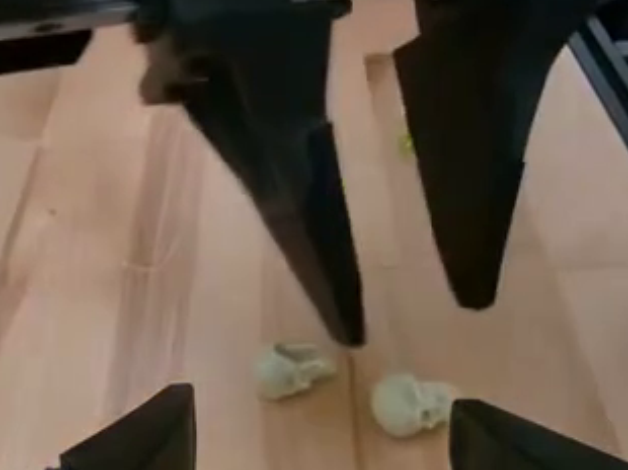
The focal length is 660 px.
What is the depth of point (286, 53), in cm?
12.6
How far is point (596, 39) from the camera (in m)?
0.30
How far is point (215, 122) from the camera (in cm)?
16.2
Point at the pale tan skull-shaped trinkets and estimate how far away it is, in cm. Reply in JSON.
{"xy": [294, 369], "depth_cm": 19.3}
